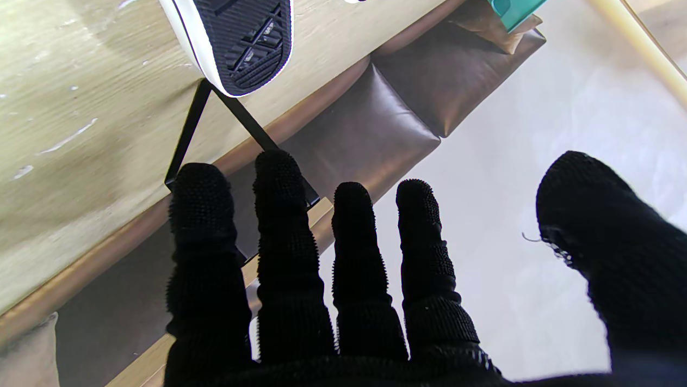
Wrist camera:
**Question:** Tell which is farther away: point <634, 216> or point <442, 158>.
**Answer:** Point <442, 158>, by depth.

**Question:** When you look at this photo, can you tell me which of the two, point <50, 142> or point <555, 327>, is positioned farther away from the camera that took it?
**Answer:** It's point <555, 327>.

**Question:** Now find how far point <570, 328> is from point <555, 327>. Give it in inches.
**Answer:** About 1.2 inches.

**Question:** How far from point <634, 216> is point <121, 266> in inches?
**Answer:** I get 21.3 inches.

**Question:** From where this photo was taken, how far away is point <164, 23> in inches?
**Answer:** Maybe 7.6 inches.

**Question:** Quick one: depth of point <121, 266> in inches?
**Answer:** It's 17.0 inches away.

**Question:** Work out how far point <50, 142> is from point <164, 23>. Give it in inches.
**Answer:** I'd say 4.5 inches.

